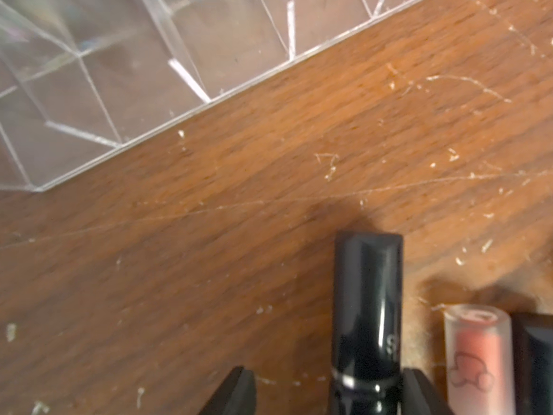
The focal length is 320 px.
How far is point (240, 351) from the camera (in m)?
0.103
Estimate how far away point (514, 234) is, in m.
0.111
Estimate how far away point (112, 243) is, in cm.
10.0
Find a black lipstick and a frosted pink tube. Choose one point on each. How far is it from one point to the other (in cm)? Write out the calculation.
Black lipstick: at (369, 316), depth ≈ 8.8 cm
Frosted pink tube: at (478, 371), depth ≈ 9.2 cm
Difference across the image ≈ 3.6 cm
Depth difference = 9.2 - 8.8 = 0.4 cm
Total distance = √(difference across the image² + depth difference²) = √(3.6² + 0.4²) = 3.6 cm
